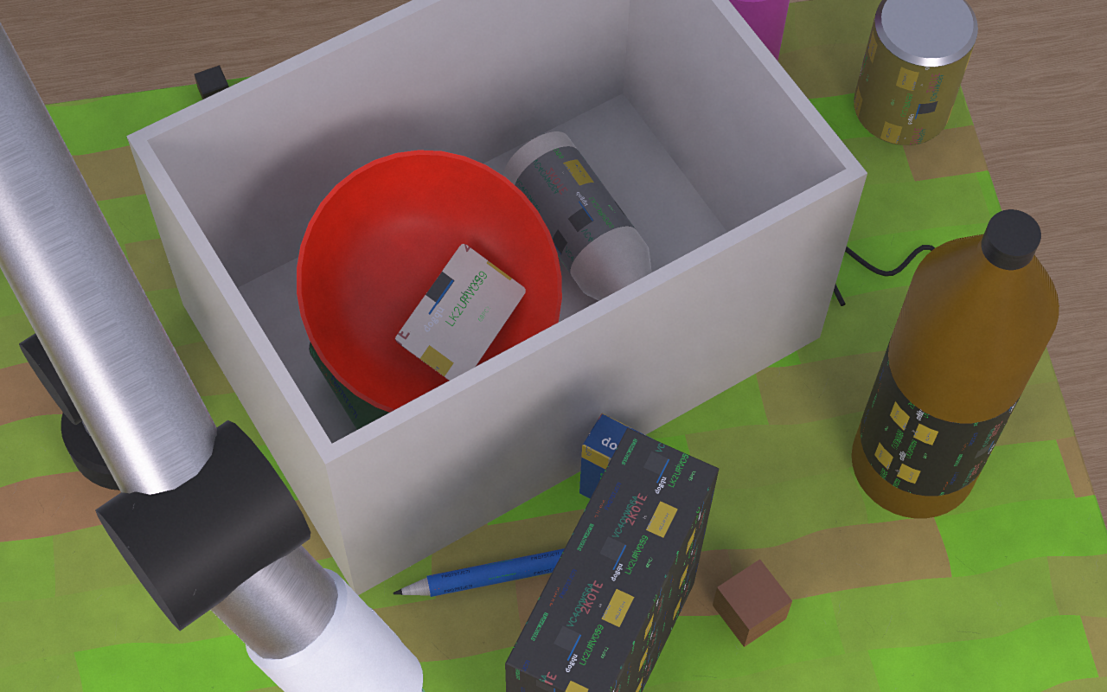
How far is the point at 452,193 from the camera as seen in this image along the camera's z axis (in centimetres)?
129.3

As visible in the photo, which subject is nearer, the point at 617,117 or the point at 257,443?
the point at 257,443

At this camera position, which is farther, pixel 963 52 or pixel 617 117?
pixel 617 117

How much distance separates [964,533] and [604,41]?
0.435m

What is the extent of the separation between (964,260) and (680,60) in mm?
325

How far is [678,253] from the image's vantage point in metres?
1.416

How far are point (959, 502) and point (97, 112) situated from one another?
704mm

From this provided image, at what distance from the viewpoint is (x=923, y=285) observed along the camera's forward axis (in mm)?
1130

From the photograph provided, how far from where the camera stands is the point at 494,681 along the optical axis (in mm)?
1269

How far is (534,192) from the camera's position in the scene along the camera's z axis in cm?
138.5

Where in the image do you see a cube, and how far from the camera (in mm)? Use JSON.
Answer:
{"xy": [210, 81], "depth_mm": 1460}

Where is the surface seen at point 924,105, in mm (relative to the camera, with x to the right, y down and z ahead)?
(272, -176, 1413)

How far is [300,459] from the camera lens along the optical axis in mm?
1200

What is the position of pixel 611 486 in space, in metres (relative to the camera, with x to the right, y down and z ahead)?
(0.034, 0.082, 1.122)

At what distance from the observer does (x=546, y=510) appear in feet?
4.347

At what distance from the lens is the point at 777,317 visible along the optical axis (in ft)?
4.294

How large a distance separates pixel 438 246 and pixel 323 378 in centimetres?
13.8

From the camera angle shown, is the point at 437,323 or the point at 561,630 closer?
the point at 561,630
